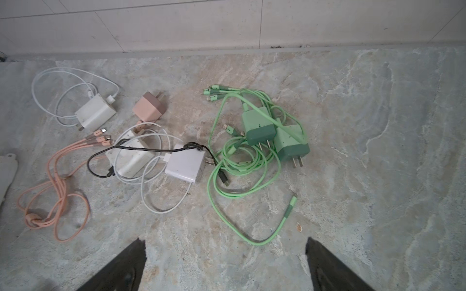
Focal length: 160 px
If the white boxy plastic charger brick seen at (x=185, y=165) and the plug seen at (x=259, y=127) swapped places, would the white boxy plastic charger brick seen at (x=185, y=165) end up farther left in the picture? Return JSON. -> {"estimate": "no"}
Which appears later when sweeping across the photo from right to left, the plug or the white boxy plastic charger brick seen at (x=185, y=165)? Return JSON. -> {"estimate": "the white boxy plastic charger brick"}
